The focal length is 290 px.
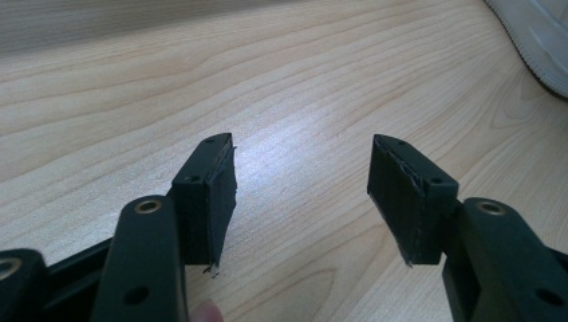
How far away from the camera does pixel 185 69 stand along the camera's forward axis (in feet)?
0.501

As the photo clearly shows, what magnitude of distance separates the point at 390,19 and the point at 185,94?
0.191 m

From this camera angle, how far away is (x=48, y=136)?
11.6 cm

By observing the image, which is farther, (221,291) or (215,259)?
(221,291)

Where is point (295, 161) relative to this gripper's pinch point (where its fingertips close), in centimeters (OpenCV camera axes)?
(0.1, 0.5, 4.1)

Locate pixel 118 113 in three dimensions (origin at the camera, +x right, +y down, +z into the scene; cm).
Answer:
(-7.4, -2.1, 13.0)

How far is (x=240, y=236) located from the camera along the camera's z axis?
4.83 inches

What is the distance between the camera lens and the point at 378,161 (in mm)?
103

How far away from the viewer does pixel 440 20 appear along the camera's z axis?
27.3cm

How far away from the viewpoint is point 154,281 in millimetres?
51

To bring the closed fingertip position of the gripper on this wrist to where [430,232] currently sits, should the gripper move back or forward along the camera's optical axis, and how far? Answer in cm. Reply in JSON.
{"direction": "back", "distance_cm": 2.9}

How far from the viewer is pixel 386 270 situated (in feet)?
0.449

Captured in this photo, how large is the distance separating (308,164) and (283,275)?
0.184 ft

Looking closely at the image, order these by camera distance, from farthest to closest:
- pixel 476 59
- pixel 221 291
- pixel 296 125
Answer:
pixel 476 59 → pixel 296 125 → pixel 221 291

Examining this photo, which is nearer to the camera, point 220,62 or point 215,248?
point 215,248

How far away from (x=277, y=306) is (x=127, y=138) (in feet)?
0.310

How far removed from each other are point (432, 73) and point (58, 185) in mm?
247

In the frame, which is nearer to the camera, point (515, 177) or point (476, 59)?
point (515, 177)

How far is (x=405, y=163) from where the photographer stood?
0.087 meters

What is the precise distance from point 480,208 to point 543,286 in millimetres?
24

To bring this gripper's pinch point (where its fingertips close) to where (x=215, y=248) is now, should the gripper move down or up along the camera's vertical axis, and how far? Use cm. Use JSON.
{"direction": "down", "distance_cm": 2.9}

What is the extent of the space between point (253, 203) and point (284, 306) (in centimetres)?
4.4

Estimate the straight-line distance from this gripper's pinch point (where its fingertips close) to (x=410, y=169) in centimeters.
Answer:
4.1

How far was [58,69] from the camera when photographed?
130 millimetres

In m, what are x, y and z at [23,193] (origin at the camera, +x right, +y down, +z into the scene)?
(-0.095, 0.012, 0.105)

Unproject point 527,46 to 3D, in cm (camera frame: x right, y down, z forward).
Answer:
(24.4, -11.5, 29.0)

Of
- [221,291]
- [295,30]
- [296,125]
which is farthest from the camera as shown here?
[295,30]
